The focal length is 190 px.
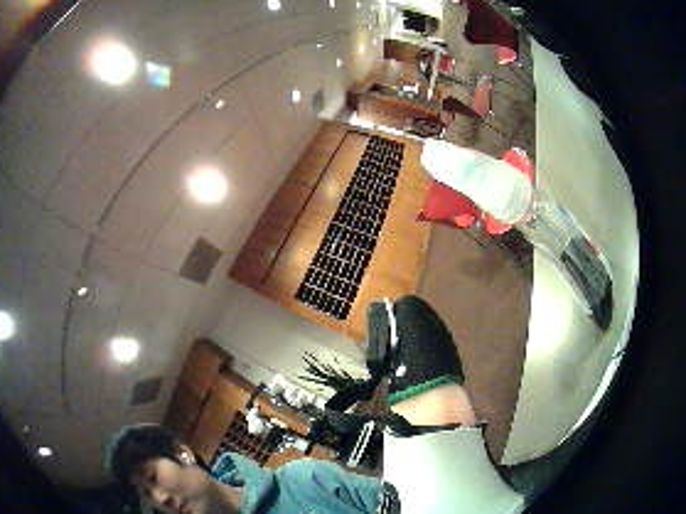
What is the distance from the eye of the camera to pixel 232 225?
2435 mm

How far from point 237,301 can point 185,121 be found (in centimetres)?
269.1

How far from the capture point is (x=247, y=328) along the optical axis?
2721 mm

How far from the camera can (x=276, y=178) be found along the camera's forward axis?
2939 millimetres

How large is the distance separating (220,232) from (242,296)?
1.179 m

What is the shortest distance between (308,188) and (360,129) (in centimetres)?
182.6

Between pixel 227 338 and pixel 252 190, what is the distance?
2470mm

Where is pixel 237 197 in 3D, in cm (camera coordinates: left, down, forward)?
(144.3, -83.5, 230.7)

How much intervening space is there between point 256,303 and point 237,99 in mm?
2909

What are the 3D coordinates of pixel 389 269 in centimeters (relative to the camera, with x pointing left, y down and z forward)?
(-71.0, 18.4, 287.8)

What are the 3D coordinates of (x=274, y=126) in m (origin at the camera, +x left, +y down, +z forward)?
(0.940, -1.925, 2.298)

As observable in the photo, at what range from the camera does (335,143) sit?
343.5 centimetres

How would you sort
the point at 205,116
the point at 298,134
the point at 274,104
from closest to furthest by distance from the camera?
the point at 205,116, the point at 274,104, the point at 298,134

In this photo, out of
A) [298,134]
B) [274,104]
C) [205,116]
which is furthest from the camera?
[298,134]

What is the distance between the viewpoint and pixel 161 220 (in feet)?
4.427

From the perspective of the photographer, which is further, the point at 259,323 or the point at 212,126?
the point at 259,323

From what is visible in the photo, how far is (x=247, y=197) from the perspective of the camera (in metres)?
2.498

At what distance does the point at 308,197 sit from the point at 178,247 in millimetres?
2168

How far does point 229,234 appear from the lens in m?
2.468

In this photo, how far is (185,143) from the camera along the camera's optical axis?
1.257m

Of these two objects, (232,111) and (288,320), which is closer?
(232,111)

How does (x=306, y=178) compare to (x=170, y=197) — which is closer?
(x=170, y=197)

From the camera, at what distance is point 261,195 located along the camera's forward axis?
2.791m
